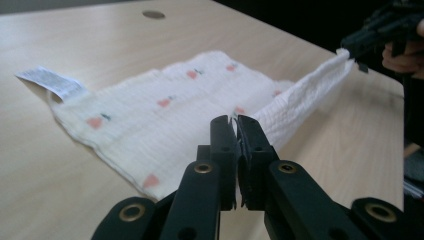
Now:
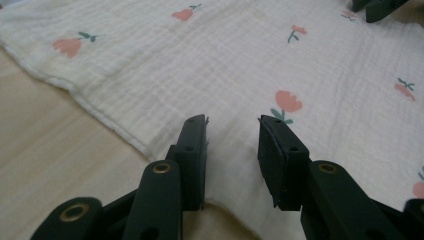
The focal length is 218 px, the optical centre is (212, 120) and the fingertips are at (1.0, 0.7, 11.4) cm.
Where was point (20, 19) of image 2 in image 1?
[71, 108]
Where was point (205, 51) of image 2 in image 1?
[174, 125]
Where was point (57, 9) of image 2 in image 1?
[91, 101]
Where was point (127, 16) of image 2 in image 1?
[130, 104]
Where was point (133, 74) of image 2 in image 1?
[129, 138]
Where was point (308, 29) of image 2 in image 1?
[246, 110]
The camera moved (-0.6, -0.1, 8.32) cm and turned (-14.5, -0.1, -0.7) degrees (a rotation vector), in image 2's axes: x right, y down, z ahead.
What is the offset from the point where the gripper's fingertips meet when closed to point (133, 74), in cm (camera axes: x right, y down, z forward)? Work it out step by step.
In image 1: (129, 138)
Lens distortion: small
With the camera's turn undone = (129, 138) rotated by (14.5, 0.1, 0.7) degrees = (129, 81)
Disparity in y = 81 - 74 = 7 px, too small to triangulate
Depth ≈ 13.0 cm
Right of the camera = (x - centre x) × depth / focal length = (133 - 212) × 13.0 / 218 = -4.7 cm
Down from the camera = (y - centre y) × depth / focal length = (74 - 120) × 13.0 / 218 = -2.7 cm
Offset = (right, down, depth) - fingertips = (-4.7, -2.7, 13.0) - (1.0, 0.7, 11.4) = (-5.7, -3.4, 1.6) cm
Between the fingers? no
